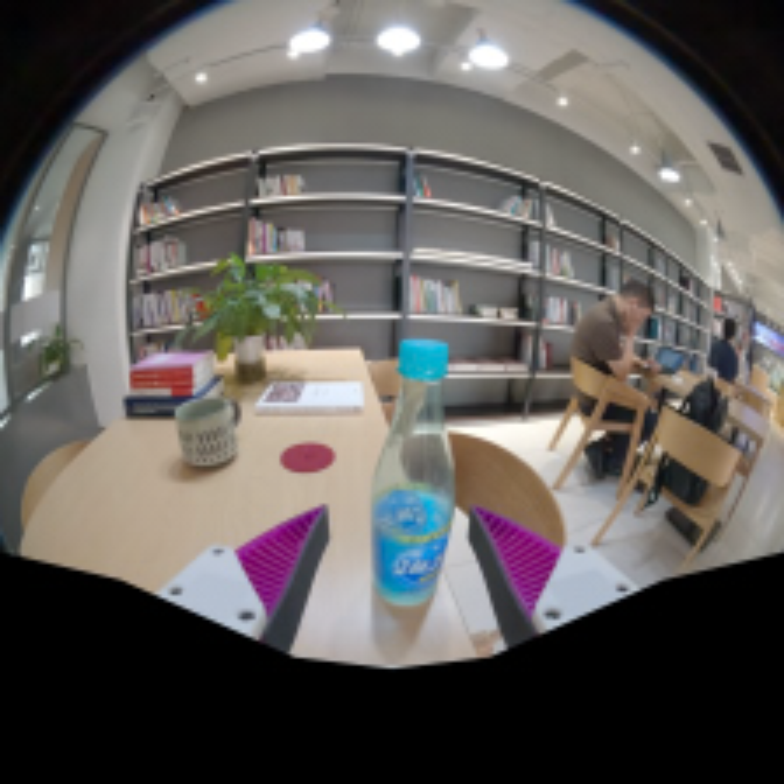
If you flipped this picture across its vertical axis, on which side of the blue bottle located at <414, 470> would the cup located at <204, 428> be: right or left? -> right
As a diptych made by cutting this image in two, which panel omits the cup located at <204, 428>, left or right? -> right
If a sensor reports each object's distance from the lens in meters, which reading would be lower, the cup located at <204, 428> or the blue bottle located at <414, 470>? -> the blue bottle
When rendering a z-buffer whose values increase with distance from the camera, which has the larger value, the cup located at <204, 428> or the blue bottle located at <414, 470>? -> the cup
